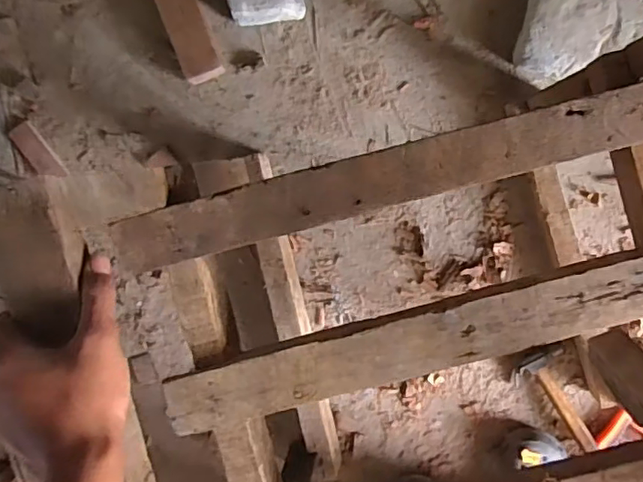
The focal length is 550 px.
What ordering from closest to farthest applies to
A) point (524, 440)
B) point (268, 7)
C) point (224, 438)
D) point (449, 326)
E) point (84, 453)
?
point (84, 453) < point (449, 326) < point (224, 438) < point (268, 7) < point (524, 440)

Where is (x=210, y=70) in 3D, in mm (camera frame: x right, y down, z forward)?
(-172, -269, 865)

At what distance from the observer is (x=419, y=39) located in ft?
2.81

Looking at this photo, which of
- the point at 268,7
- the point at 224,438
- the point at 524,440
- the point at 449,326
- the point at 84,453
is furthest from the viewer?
the point at 524,440

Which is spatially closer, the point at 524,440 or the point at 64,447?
the point at 64,447

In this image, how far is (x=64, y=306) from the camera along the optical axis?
0.38 m

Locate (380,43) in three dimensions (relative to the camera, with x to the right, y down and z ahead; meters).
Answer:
(0.095, -0.319, 0.861)

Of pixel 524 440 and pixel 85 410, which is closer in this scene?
pixel 85 410

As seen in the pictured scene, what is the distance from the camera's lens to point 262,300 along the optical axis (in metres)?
0.94

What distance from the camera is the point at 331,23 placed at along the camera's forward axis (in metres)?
0.86

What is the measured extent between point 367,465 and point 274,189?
592mm

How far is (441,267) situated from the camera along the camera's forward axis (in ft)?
2.94

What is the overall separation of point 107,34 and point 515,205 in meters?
0.71

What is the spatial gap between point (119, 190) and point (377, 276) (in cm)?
52.0

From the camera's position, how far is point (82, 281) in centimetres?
39.1

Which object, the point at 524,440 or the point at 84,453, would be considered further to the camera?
the point at 524,440

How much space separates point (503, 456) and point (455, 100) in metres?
0.58

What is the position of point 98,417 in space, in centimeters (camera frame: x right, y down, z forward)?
(-13.3, 10.5, 36.0)

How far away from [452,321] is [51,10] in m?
0.81

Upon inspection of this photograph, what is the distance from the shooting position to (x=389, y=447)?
94.2 centimetres

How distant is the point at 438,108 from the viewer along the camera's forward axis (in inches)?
34.29

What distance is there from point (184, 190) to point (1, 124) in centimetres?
52.8

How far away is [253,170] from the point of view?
2.789ft
